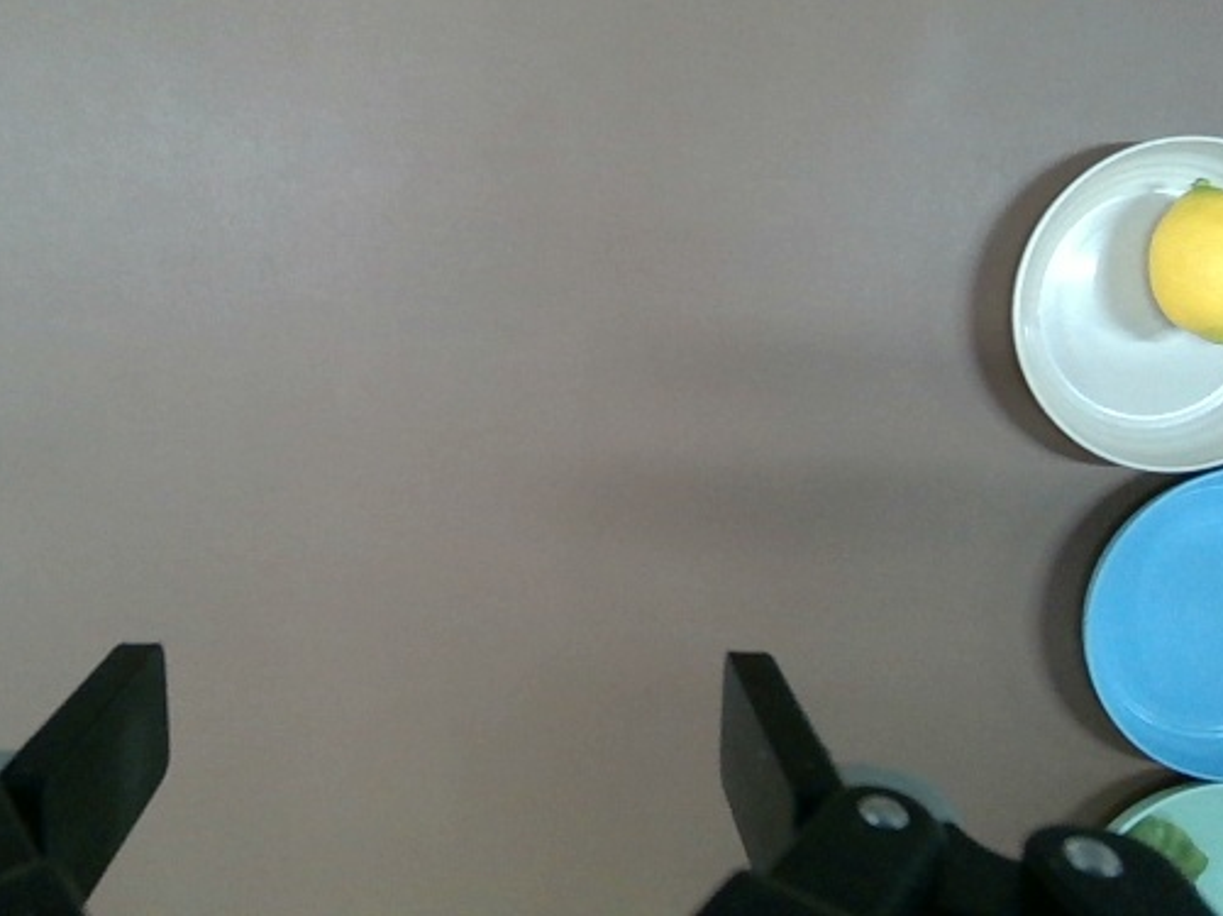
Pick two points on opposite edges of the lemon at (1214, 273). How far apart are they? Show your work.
Physical size ≈ 8.7 cm
Edge pixels: (1214, 186), (1214, 340)
Size in pixels = 340 - 186 = 154 px
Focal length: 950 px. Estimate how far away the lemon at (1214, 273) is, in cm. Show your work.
Depth = focal length × physical size / size in pixels = 950 × 8.7 / 154 = 53.7 cm
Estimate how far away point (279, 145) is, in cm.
56.2
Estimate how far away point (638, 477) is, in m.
0.581
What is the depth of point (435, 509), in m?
0.582
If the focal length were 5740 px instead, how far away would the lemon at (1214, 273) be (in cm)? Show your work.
Depth = focal length × physical size / size in pixels = 5740 × 8.7 / 154 = 324.3 cm
